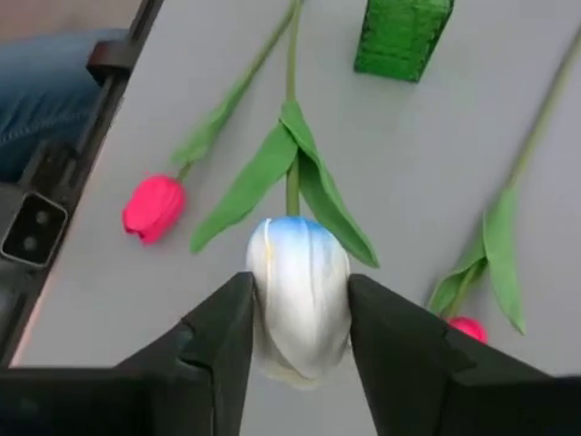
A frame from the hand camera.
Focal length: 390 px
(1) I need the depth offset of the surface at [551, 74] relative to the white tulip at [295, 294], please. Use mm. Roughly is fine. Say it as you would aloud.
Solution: Two hundred five millimetres
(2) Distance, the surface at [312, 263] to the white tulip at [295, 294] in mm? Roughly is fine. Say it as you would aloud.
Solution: Ten millimetres
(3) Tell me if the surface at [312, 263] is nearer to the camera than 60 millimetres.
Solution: No
